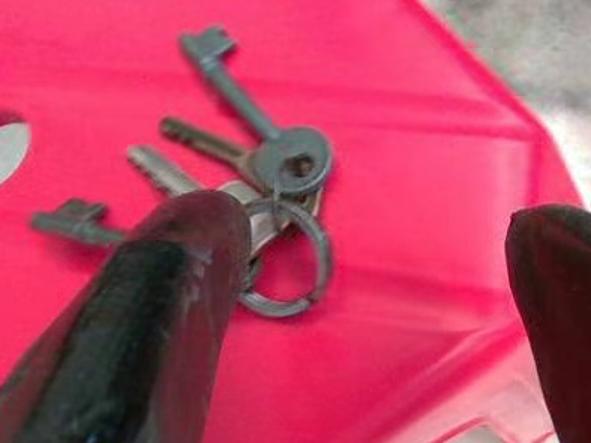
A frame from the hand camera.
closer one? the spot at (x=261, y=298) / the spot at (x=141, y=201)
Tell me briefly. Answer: The spot at (x=261, y=298) is nearer.
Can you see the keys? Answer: Yep.
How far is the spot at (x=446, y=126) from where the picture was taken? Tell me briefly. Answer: I'd estimate 6.4 inches.
